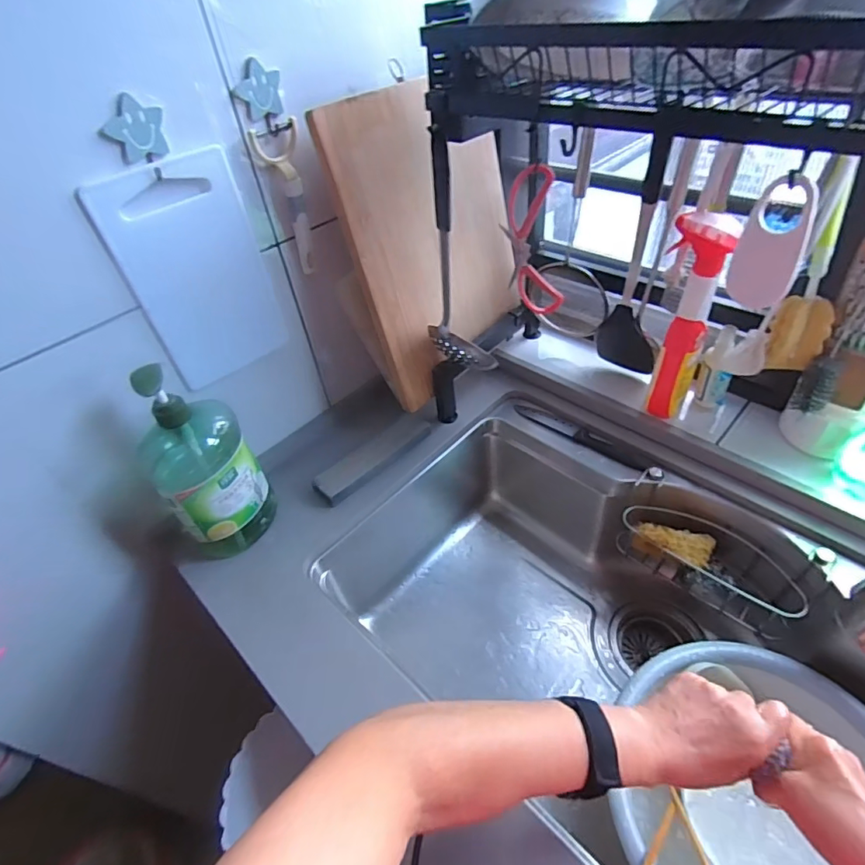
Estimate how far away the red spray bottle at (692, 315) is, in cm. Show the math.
Edges: (714, 212), (647, 412)
Real size across the line of sight ≈ 27.4 cm
Apparent size = √((714 - 647)² + (412 - 212)²) = 211 px
Focal length ≈ 500 px
Depth = focal length · real size / apparent size = 500 · 27.4 / 211 = 64.9 cm
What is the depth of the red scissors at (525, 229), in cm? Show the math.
Edges: (527, 165), (539, 318)
Real size across the line of sight ≈ 16.2 cm
Apparent size = √((539 - 527)² + (318 - 165)²) = 153 px
Depth = focal length · real size / apparent size = 500 · 16.2 / 153 = 52.9 cm
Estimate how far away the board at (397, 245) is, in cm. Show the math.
Edges: (326, 104), (423, 407)
Real size across the line of sight ≈ 46.0 cm
Apparent size = √((423 - 326)² + (407 - 104)²) = 318 px
Depth = focal length · real size / apparent size = 500 · 46.0 / 318 = 72.3 cm
